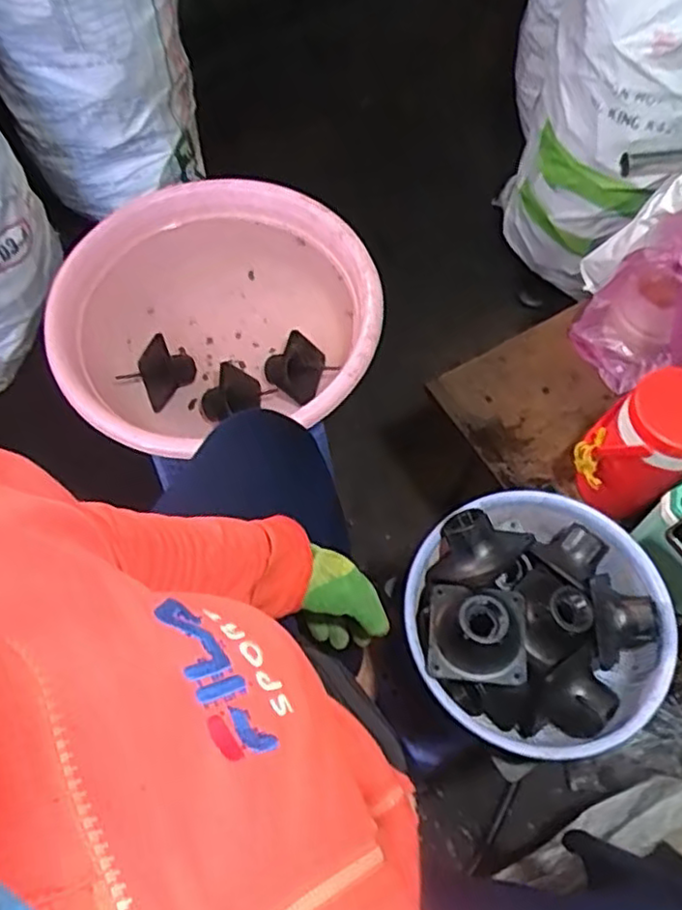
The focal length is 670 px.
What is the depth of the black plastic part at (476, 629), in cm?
63.1
